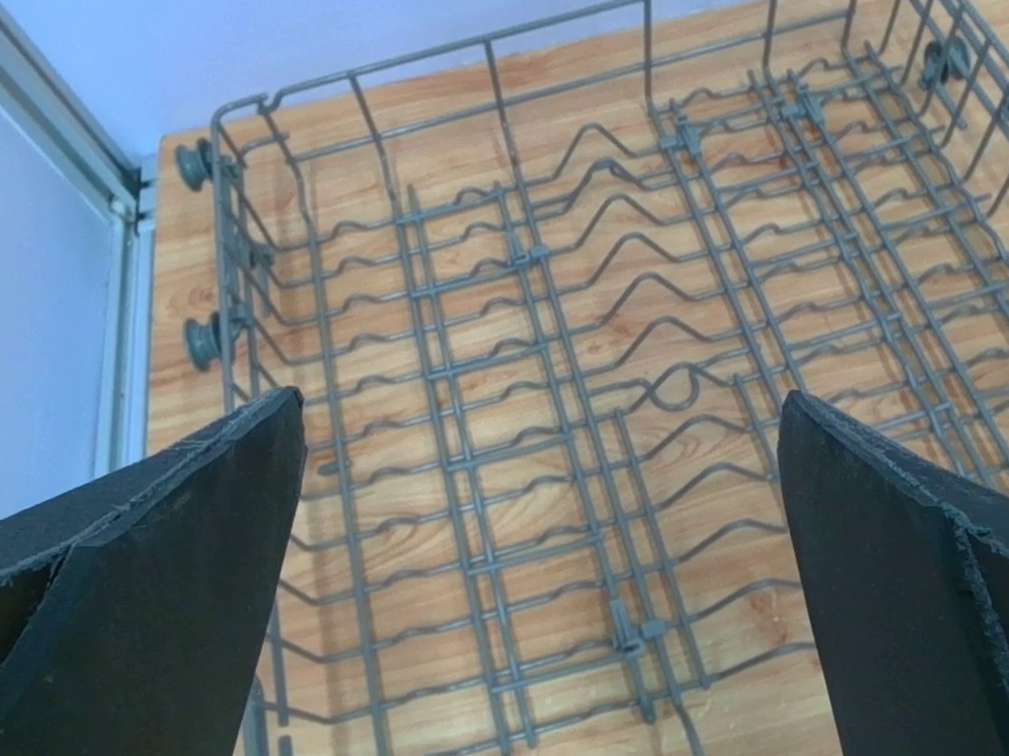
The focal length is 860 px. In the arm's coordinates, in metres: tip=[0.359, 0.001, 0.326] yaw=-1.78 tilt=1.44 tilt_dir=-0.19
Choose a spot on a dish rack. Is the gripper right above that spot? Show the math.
Dish rack: at (764, 198)
Where the gripper would land: (629, 694)
Offset right in the picture ≈ 0.098 m
Offset up in the picture ≈ 0.288 m
Picture right, in the arm's axes = (cos(yaw), sin(yaw)) = (cos(-1.78), sin(-1.78)) = (-0.208, -0.978)
Picture up, in the arm's axes = (-sin(yaw), cos(yaw)) = (0.978, -0.208)
Move = offset right × picture right + offset up × picture up = 0.098 × (-0.208, -0.978) + 0.288 × (0.978, -0.208) = (0.261, -0.156) m
Goal = tip + move = (0.359, 0.001) + (0.261, -0.156) = (0.620, -0.155) m
Distance to move = √(0.261² + (-0.156)²) = 0.304 m
Lined up (within 0.02 m)? 0.304 ≥ 0.02, so no
